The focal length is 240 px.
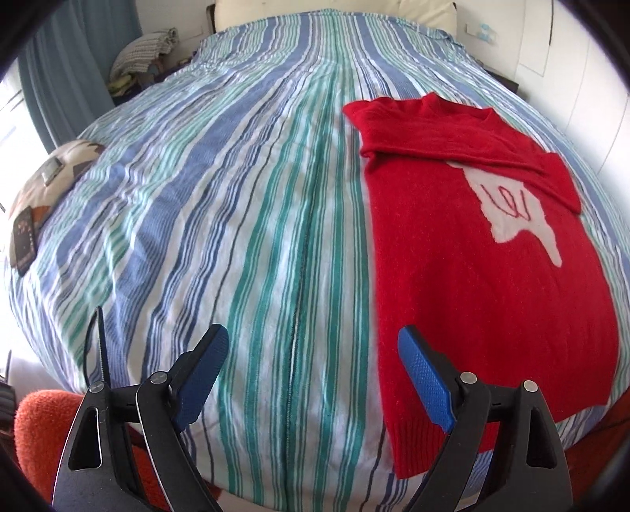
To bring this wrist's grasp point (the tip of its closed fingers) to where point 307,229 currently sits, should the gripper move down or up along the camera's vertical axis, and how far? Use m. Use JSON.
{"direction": "up", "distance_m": 0.062}

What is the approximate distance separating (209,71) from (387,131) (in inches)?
36.35

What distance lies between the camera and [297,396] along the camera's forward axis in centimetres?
13.6

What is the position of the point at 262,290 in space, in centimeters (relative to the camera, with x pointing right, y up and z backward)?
(-3.5, -2.1, -17.5)

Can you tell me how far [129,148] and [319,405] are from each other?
1.749 feet

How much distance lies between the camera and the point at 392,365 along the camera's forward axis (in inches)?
5.55

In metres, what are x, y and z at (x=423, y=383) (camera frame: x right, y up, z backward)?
(0.045, -0.049, -0.082)

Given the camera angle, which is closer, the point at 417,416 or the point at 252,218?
the point at 417,416

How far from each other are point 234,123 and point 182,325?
31.7cm

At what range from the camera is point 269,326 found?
0.160 metres

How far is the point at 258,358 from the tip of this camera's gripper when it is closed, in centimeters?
4.9

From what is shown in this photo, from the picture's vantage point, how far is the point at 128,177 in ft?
0.945

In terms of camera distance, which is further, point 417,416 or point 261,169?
point 261,169

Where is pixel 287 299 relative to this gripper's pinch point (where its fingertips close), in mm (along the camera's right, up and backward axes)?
(-16, 8, -39)

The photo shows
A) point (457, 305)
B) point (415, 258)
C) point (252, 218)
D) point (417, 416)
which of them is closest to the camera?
point (417, 416)

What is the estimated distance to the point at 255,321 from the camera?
16.2cm

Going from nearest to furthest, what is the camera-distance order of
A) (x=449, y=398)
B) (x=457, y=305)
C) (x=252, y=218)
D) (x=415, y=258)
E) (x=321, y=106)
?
(x=449, y=398) → (x=457, y=305) → (x=415, y=258) → (x=252, y=218) → (x=321, y=106)

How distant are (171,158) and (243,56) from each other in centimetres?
98.6

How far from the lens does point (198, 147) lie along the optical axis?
0.298m

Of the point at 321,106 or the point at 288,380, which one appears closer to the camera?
the point at 288,380

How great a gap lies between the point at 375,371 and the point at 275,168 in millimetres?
219

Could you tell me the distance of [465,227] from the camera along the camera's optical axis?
186 mm

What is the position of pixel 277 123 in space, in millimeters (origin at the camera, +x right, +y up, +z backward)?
(-49, 202, -314)

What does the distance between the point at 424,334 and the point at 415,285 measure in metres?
0.037

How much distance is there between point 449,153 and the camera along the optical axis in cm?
24.0

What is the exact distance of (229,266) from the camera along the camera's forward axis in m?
0.187

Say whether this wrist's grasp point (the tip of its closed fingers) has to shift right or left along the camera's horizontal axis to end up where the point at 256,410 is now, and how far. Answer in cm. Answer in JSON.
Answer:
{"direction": "left", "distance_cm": 3.5}
